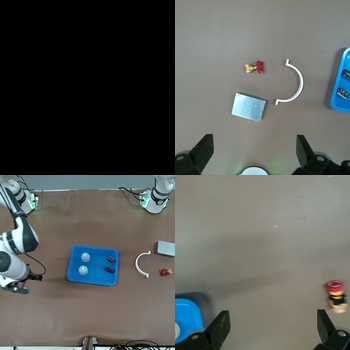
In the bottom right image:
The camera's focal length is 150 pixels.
If you want to line up with the red-capped button at 336,296, is it a left or a right move?
Answer: right
how far till the fingertips are even with the red-capped button at 336,296
[inches]
Answer: 7.7
